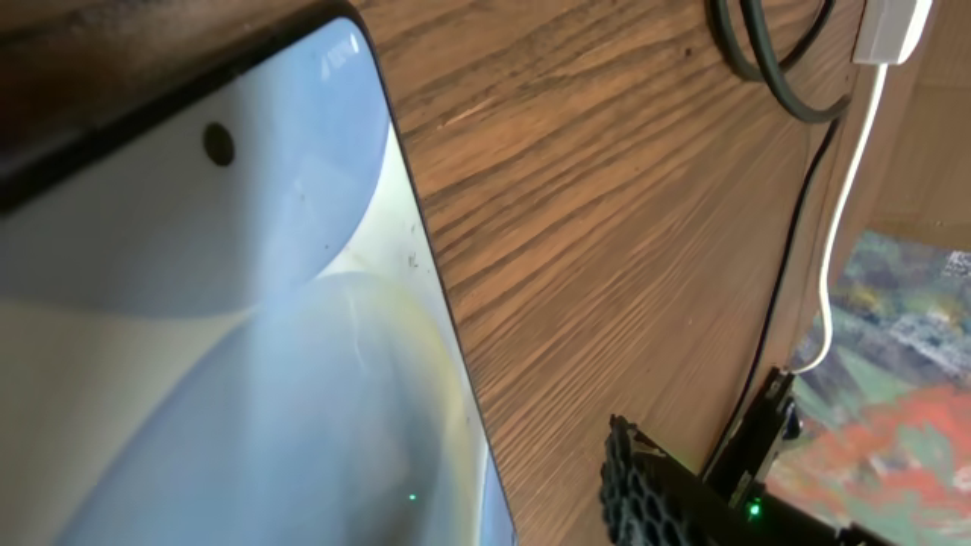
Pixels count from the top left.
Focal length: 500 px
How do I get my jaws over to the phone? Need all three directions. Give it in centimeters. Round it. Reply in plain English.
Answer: From the current fingertip position, the phone is reached by moving 3 cm to the left, 3 cm up and 2 cm back.
